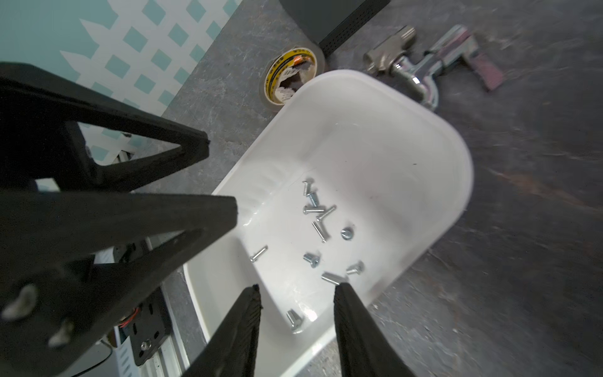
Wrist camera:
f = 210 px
Q: how far do the fingers have to go forward to get to the screw at pixel <334, 207>
Measure in centimeters. Tell me briefly.
A: 13.0 cm in the pointing direction.
Q: How far laterally do the gripper fingers have to travel to be aligned with the screw at pixel <334, 207>, in centimeters? Tell me briefly.
A: That's 3.8 cm right.
